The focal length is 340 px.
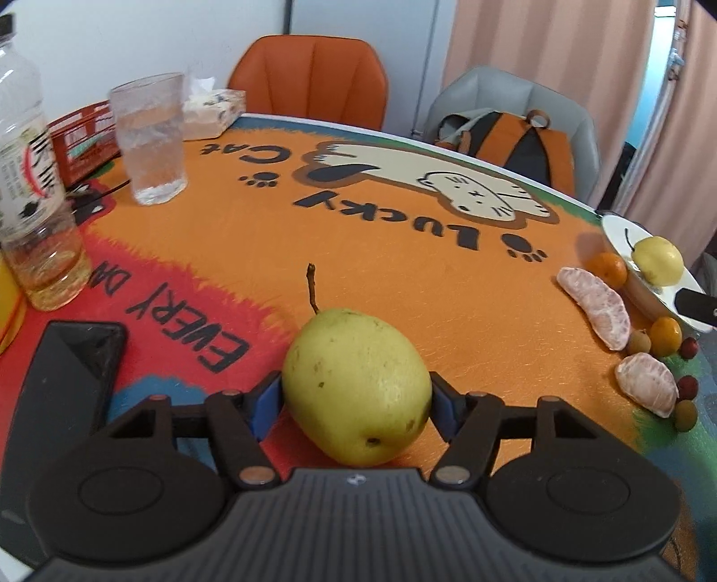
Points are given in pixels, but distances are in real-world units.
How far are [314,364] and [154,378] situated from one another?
110 mm

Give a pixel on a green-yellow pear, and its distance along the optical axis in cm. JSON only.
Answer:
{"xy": [354, 380], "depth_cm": 11.6}

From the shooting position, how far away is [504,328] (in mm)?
226

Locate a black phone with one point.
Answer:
(67,380)

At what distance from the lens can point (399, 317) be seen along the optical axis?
8.70 inches

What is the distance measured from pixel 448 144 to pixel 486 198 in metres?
0.398

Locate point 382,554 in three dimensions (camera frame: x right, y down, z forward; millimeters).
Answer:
(4, 40, 40)

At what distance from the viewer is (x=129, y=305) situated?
7.73 inches

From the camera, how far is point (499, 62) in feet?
3.539

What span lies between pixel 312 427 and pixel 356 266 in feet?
0.501

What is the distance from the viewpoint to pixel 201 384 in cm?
16.7

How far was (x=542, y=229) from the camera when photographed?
0.346 m

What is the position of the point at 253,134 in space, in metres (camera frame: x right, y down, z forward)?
(-0.154, -0.248, 0.444)

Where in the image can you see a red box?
(83, 139)

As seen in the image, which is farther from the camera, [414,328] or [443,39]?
[443,39]

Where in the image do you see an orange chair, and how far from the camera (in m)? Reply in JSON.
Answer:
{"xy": [313, 67], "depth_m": 0.842}

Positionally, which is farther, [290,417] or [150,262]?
[150,262]

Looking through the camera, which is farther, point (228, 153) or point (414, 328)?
point (228, 153)

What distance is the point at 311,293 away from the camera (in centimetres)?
21.8

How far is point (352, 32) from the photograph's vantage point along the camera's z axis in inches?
32.24

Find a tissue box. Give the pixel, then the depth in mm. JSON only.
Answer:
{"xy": [212, 112], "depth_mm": 394}

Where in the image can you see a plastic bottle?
[32,179]

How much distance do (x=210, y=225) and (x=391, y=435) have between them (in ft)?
0.785
